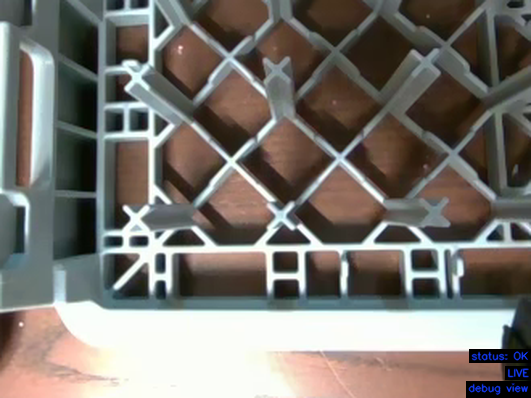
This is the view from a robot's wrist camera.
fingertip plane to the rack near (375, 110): 18.8 cm.
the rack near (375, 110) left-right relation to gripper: Right.
